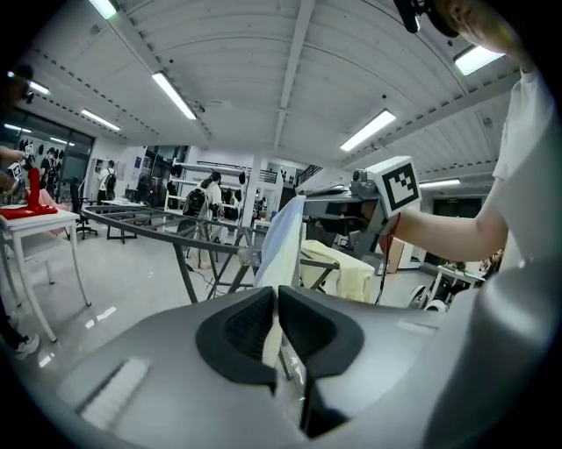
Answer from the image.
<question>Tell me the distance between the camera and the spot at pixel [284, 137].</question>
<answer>Looks like 2.89 m.</answer>
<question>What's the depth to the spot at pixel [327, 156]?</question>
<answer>The depth is 3.40 m.</answer>
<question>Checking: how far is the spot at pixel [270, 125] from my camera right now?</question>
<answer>I'd estimate 2.52 m.</answer>
